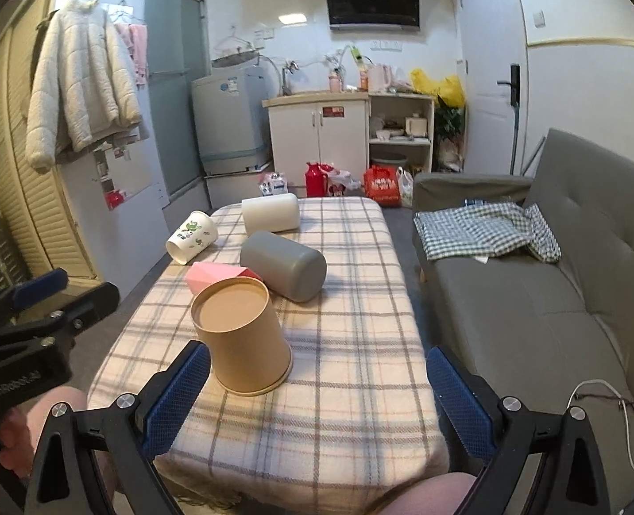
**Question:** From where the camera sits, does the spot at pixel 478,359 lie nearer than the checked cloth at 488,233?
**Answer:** Yes

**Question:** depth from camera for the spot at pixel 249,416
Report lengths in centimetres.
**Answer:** 21.9 cm

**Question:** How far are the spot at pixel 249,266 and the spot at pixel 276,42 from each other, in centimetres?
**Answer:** 233.1 cm

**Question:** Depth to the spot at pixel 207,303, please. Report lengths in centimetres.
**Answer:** 24.1 cm

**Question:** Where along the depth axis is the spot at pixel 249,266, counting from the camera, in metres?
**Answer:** 0.353 m

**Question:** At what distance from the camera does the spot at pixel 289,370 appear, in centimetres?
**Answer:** 26.1 cm

